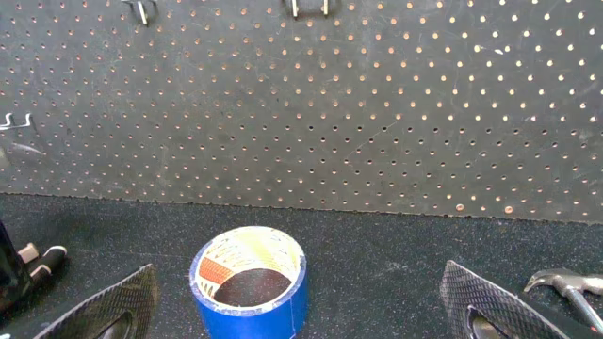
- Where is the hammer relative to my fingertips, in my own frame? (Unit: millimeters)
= right by 223, down by 128 and forward by 112
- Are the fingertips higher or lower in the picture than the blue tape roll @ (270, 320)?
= higher
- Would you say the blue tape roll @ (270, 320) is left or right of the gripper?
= left
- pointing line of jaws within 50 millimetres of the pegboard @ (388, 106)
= no
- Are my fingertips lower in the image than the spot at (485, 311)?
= no
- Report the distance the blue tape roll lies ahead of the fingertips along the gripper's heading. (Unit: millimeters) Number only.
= 64
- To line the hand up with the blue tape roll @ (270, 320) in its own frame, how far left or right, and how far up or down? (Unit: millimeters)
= left by 21 and down by 116
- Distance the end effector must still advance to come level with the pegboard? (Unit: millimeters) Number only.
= 231
